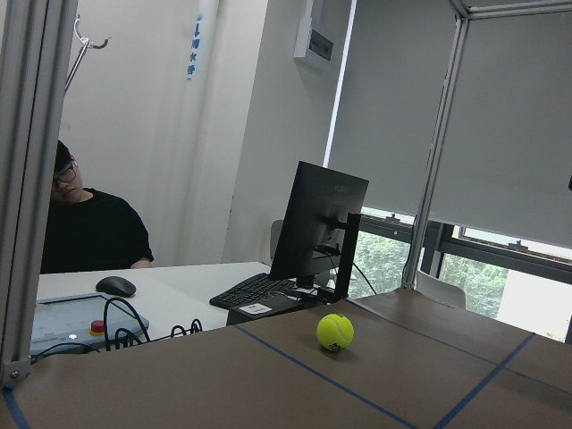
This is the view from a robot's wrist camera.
1. Suppose a radar at the camera lens pinged once. Would the echo off the tennis ball arrive before the echo off the monitor?
yes
2. Compared with the tennis ball, does the monitor have more room between it and the photo's top edge?
no
3. With fake shallow focus locked on the nearest part of the scene, which of the monitor or the tennis ball would look softer?
the monitor
